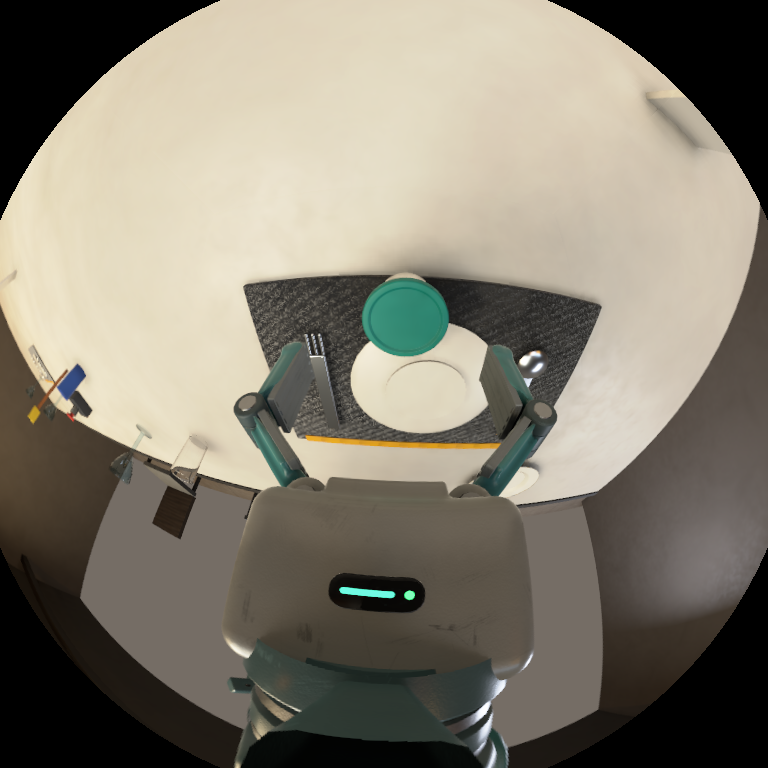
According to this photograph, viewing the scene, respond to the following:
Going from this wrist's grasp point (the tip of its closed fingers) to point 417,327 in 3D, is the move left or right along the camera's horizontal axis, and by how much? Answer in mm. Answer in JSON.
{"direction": "right", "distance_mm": 21}

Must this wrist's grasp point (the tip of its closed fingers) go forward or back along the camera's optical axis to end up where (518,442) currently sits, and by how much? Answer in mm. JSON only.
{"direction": "back", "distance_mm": 57}

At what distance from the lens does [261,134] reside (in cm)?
12.9

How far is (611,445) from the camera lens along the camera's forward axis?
411 mm

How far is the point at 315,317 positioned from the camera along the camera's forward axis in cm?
26.0

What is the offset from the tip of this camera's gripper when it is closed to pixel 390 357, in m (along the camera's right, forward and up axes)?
(0.000, 0.143, 0.016)

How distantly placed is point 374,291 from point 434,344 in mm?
67

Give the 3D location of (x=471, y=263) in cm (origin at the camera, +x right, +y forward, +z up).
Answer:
(8.5, 21.5, 11.7)

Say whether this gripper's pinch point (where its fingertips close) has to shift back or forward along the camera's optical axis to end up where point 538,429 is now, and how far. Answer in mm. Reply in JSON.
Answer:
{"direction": "back", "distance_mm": 51}

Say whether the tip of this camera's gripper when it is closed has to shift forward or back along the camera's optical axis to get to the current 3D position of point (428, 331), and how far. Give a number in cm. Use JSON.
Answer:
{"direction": "forward", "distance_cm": 6.7}

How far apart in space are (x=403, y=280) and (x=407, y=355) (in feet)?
0.224

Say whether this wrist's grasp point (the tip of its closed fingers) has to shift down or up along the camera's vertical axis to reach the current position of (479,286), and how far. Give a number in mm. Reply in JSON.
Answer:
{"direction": "up", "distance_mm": 82}

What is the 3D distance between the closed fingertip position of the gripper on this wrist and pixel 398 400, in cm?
18.6

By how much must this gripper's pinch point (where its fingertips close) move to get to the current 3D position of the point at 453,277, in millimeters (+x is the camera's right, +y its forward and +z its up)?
(62, 91, 92)

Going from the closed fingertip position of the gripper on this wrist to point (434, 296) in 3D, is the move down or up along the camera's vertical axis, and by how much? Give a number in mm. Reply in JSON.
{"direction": "up", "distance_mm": 53}

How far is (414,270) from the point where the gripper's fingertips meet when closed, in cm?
13.4

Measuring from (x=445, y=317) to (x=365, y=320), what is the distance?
6.4 centimetres

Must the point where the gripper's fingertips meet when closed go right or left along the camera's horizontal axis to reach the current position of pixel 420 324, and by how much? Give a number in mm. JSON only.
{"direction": "right", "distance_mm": 23}

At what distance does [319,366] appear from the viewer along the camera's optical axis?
294 mm

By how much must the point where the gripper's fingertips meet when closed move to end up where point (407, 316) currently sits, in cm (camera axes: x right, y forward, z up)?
(1.2, 5.9, 4.0)
